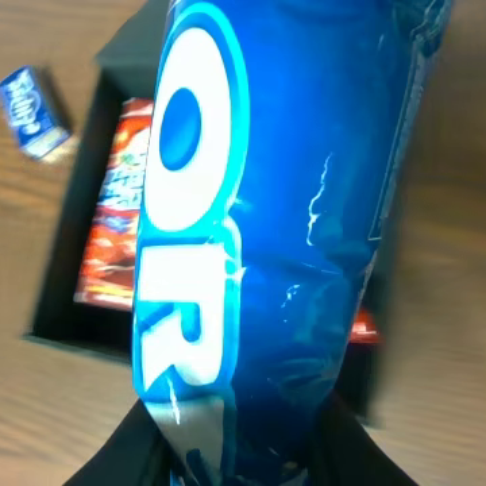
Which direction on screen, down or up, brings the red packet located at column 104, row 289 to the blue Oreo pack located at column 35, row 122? up
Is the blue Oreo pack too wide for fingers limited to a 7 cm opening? no
